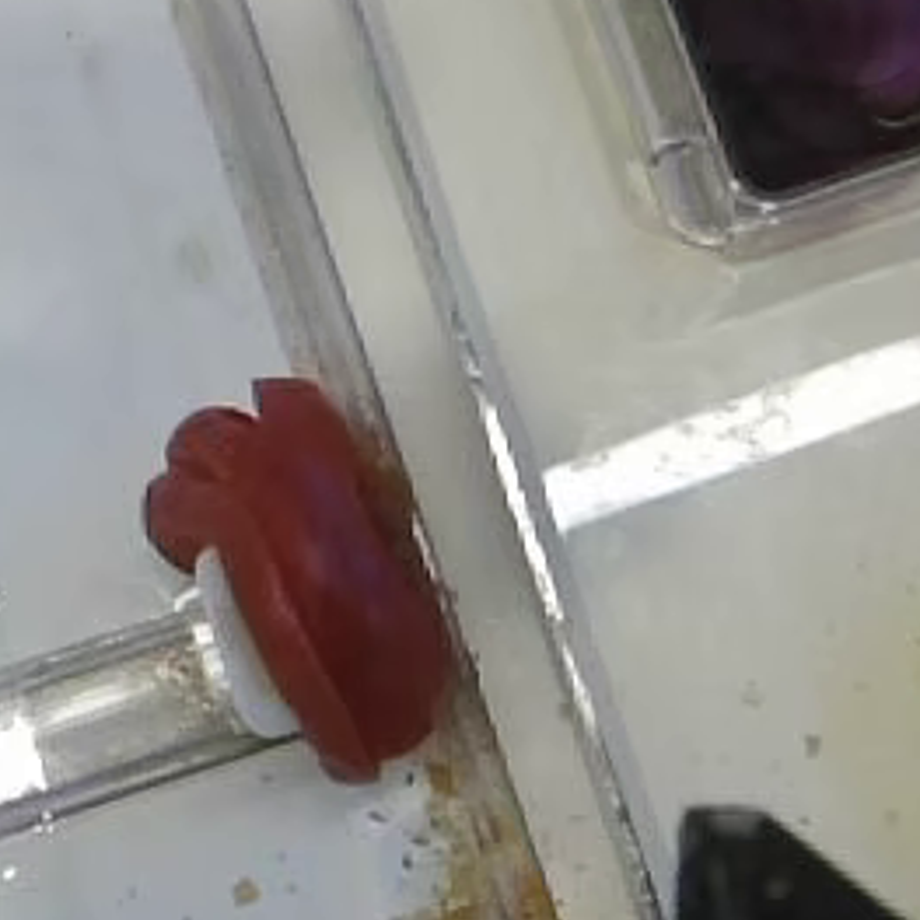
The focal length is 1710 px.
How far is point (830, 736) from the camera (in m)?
0.37
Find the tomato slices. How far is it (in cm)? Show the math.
Location: (309, 578)
Edges: (201, 409), (423, 741)
Size in pixels = sqrt((423 - 201)**2 + (741 - 409)**2) = 399 px
Actual size ~ 8.0 cm
Depth = focal length * actual size / size in pixels = 1710 * 8.0 / 399 = 34.3 cm
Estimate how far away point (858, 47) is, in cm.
36.3
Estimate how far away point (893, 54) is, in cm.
36.1
